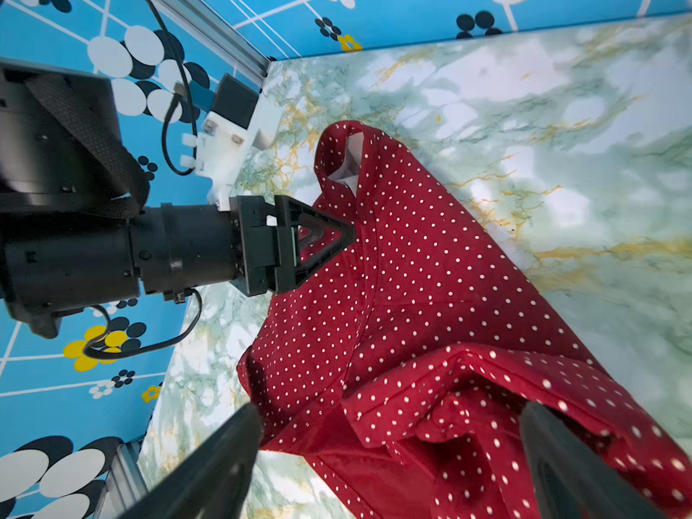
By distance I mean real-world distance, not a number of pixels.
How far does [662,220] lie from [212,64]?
25.71 inches

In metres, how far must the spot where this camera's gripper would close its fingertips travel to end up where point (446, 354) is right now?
0.094

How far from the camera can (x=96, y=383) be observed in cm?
56.8

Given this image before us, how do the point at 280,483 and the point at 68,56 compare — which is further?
the point at 68,56

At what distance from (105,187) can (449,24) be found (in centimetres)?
34.4

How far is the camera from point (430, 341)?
0.742ft

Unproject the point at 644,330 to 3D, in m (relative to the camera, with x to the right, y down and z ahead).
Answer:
(0.200, 0.045, 0.172)

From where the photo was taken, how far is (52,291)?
0.184 meters

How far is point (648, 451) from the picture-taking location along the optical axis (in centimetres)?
11.0

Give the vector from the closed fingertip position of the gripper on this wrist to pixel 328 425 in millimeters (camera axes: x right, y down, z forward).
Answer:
(-28, 107, 204)

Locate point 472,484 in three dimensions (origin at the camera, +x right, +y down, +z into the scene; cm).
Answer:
(8.7, 14.2, 19.0)

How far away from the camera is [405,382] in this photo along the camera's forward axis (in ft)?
0.634

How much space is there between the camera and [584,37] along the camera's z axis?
0.734 feet

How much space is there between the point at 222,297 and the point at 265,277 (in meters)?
0.314

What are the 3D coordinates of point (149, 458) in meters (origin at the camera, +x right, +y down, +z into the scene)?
(-0.336, 0.323, 0.557)

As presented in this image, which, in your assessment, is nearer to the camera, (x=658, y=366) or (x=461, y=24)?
(x=658, y=366)

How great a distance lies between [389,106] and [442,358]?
0.289 m

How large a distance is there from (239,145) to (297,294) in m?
0.174

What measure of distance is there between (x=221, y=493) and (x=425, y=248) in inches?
8.82

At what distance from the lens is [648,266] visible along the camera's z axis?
0.176 m

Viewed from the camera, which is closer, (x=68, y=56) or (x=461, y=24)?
(x=461, y=24)

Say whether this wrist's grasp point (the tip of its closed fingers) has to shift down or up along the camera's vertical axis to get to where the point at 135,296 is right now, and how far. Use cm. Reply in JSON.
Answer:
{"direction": "up", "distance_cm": 2.7}

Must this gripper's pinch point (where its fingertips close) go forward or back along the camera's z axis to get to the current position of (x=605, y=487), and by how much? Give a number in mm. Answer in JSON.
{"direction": "back", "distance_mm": 40}

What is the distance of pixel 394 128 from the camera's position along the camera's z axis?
1.101 ft

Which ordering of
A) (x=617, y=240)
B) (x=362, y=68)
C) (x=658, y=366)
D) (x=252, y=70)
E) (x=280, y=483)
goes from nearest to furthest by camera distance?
1. (x=658, y=366)
2. (x=617, y=240)
3. (x=280, y=483)
4. (x=362, y=68)
5. (x=252, y=70)

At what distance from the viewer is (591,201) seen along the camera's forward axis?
7.93 inches

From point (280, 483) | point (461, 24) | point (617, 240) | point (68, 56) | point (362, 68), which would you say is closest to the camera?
point (617, 240)
